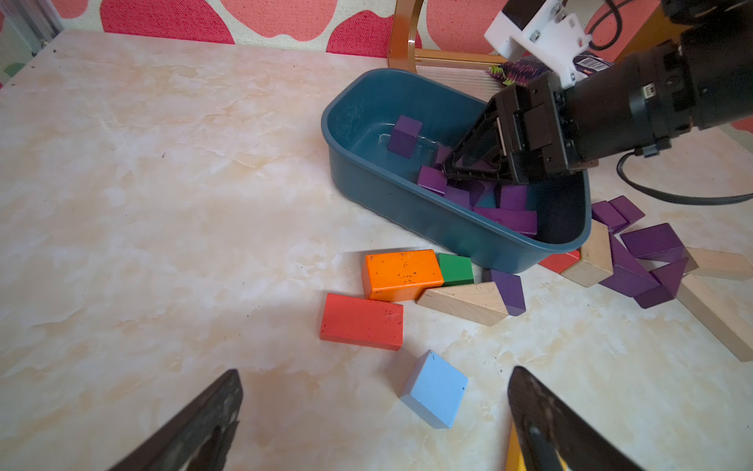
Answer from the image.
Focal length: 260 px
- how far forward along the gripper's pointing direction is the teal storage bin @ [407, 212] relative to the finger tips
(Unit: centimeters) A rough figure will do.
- ~15 centimeters
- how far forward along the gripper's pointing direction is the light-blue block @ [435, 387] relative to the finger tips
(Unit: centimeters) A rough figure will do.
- ~4 centimeters
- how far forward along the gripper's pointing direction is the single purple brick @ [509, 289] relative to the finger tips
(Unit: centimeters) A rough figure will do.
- ~12 centimeters
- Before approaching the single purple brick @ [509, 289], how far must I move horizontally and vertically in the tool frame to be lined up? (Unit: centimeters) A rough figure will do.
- Right 12 centimeters; down 6 centimeters
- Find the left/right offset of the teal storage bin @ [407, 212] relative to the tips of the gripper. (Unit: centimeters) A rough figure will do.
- Right 3 centimeters
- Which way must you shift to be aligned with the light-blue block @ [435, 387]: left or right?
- Right
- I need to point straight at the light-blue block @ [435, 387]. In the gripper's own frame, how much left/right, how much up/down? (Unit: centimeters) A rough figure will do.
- Right 4 centimeters; down 7 centimeters
